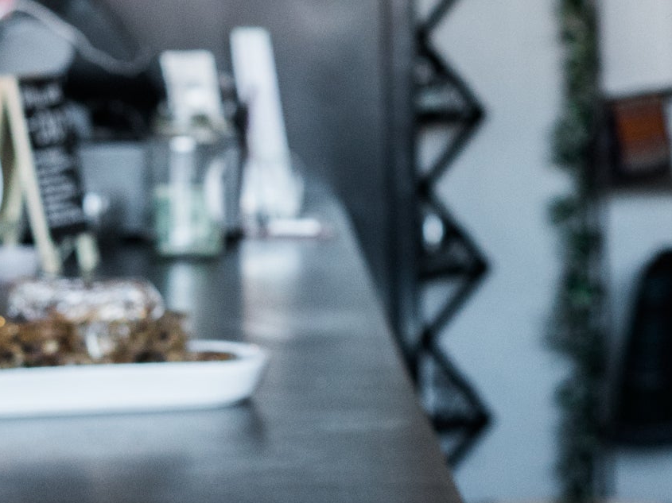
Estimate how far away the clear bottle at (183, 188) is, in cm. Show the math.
Endpoints: (190, 119), (187, 258)
True span: about 16.0 cm
Span in pixels = sqrt((190 - 187)^2 + (258 - 119)^2) = 139 px
Focal length: about 2270 px
Distance from the camera = focal length * true span / span in pixels = 2270 * 16.0 / 139 = 261.3 cm
